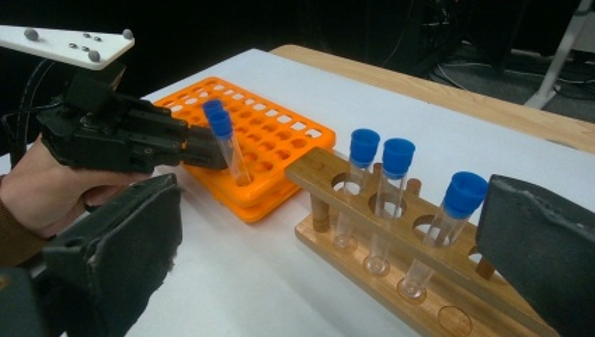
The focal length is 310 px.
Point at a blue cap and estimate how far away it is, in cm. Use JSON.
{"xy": [364, 136], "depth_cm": 17.4}
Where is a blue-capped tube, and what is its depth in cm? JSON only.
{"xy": [468, 187], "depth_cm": 13.7}
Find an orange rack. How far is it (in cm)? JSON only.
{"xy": [278, 135], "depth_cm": 32.2}
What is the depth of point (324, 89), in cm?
48.1
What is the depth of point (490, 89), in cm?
159.7
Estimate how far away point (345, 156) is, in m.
0.354
